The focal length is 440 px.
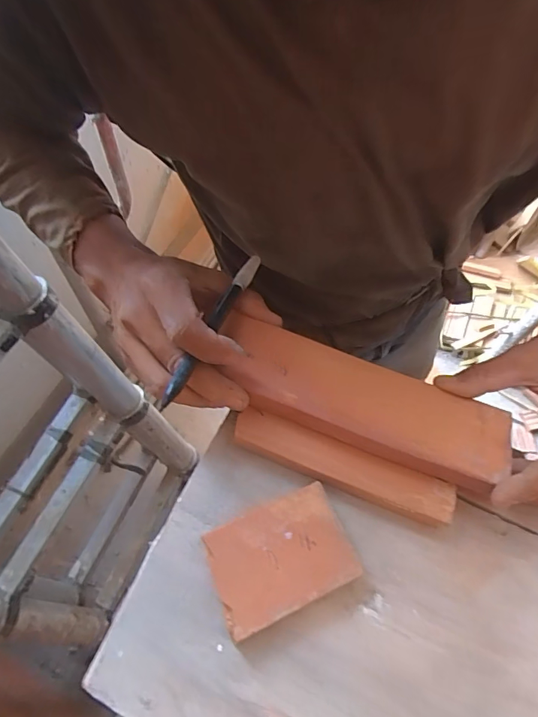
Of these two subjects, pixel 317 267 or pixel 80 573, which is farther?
pixel 80 573

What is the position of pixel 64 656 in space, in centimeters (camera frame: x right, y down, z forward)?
(-49.2, 71.8, 103.4)

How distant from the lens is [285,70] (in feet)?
0.683

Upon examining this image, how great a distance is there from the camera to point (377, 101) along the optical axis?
217 mm

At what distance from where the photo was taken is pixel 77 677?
1041 mm

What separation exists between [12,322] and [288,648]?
50.5 cm

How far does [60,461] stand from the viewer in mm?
792

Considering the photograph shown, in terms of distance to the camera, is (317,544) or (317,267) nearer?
(317,544)

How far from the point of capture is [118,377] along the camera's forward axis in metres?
0.760

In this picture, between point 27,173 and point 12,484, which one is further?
point 12,484

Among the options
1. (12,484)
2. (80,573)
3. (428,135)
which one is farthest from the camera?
(80,573)

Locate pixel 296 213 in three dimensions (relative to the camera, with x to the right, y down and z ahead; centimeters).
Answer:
(1.8, -9.8, 30.1)

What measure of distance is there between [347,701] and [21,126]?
0.436 metres

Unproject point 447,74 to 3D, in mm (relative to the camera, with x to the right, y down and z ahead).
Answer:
(82, -131, 207)

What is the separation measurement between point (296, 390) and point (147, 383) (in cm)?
9.7

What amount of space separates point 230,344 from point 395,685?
0.223 meters

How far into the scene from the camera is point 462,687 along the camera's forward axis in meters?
0.251

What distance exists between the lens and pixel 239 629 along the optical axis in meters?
0.246

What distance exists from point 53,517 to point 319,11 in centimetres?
78.1

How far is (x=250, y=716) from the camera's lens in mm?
238

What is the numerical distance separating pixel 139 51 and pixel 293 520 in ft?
0.899

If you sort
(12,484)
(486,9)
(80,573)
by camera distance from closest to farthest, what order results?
(486,9), (12,484), (80,573)

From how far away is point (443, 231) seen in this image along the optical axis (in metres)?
0.347
